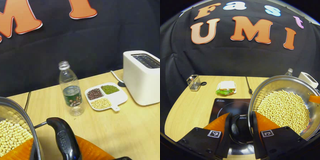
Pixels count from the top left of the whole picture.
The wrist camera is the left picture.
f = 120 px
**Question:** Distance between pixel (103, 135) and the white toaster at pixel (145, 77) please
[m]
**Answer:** 0.239 m

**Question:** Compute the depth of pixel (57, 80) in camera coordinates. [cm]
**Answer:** 68.4 cm

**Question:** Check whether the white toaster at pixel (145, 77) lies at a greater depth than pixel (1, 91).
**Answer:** Nope

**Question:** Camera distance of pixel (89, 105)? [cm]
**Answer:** 44.1 cm

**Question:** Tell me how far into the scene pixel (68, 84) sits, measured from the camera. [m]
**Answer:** 0.336 m

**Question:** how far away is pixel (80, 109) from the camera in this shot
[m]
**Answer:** 0.393 m

